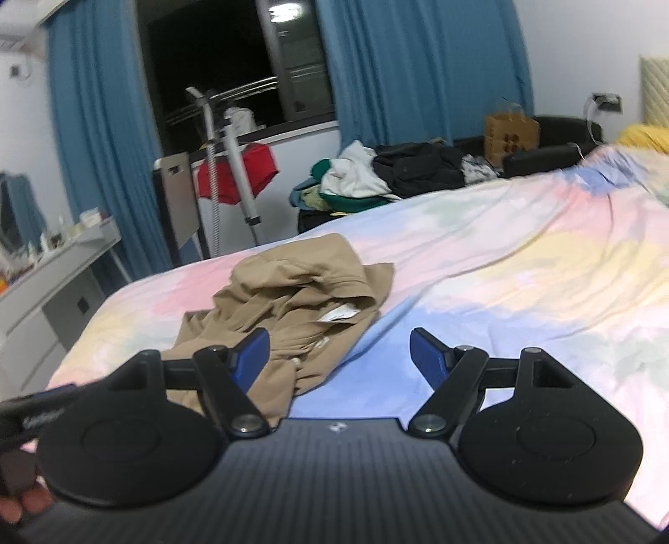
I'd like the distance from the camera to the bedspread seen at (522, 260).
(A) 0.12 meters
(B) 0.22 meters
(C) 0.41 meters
(C)
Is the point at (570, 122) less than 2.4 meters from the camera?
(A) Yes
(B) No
(A)
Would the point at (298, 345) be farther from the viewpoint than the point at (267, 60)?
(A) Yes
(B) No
(B)
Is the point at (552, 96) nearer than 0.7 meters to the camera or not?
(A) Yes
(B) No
(B)
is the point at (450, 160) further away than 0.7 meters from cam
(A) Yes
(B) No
(A)
